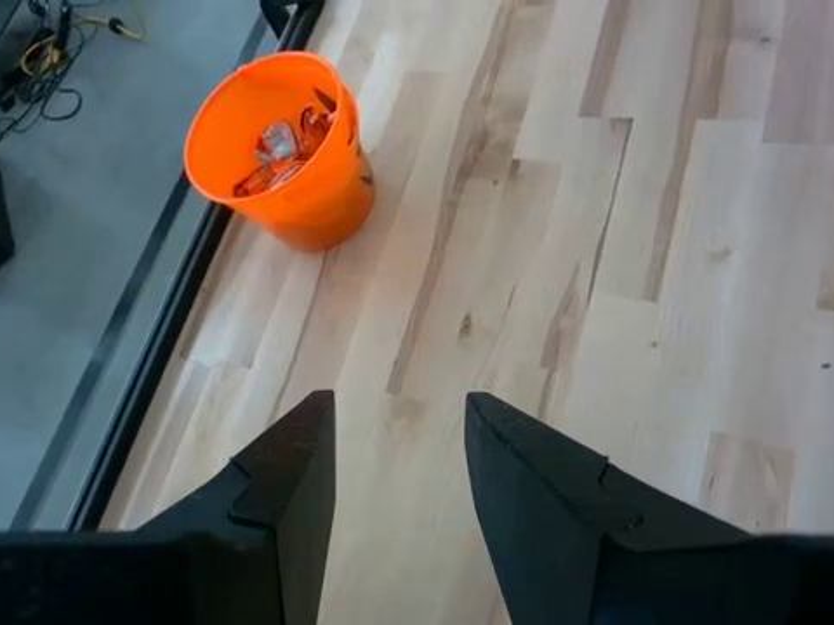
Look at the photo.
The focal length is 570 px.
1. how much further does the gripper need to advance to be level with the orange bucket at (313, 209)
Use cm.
36.4cm
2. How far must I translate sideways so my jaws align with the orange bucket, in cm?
left by 4.2cm
